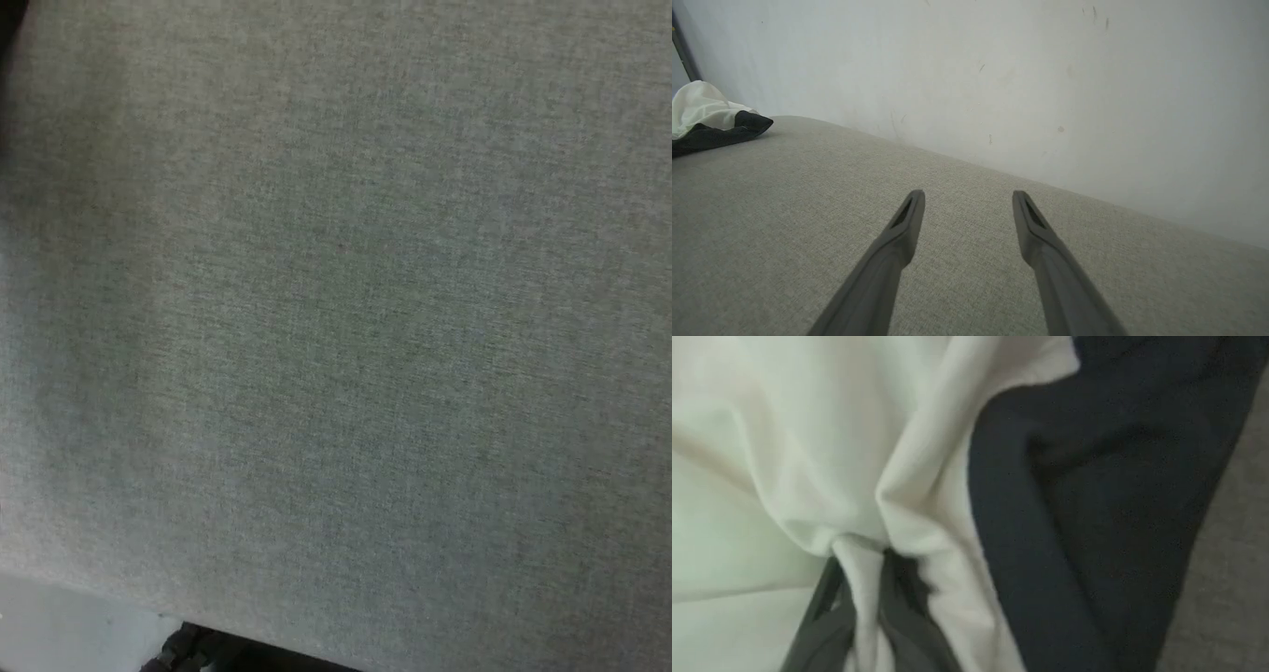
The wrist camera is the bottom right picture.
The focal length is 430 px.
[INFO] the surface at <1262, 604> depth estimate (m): 0.110
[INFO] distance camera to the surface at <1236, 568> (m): 0.112
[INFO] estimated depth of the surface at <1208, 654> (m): 0.108
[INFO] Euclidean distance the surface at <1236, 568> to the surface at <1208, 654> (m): 0.021
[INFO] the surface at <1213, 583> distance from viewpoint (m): 0.112
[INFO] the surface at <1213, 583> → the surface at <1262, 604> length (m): 0.010
